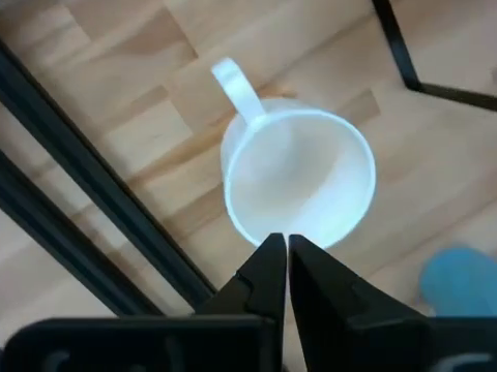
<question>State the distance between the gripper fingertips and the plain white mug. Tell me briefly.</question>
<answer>That's about 16.2 cm.</answer>
